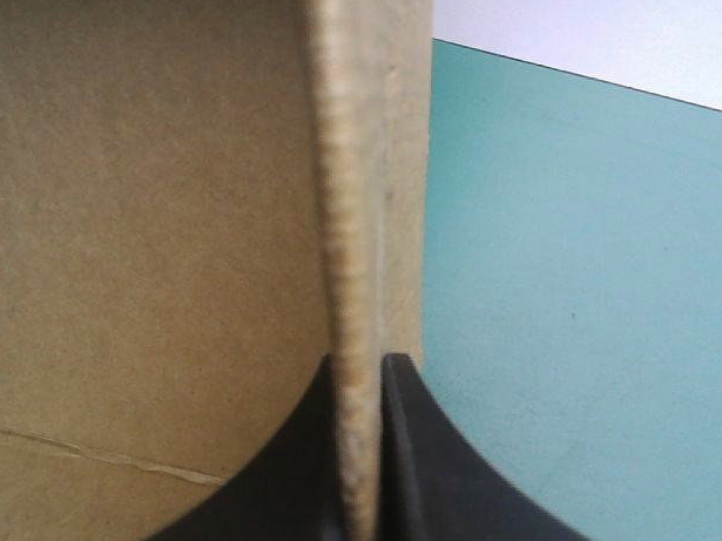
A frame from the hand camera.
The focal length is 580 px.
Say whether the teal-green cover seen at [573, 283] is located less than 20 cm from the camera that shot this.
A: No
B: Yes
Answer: A
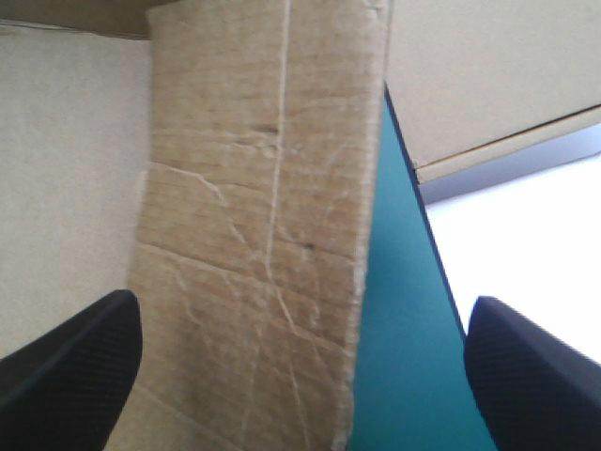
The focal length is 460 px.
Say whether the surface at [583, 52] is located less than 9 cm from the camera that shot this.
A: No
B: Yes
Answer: A
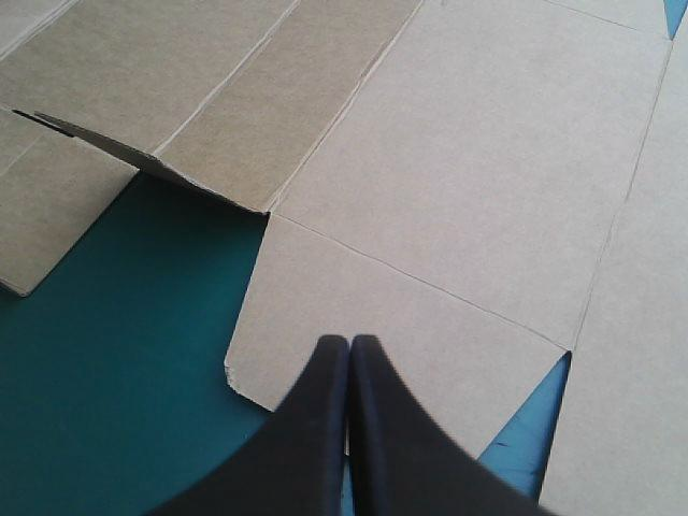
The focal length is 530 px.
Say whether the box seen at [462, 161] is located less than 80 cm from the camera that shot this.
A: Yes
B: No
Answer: A
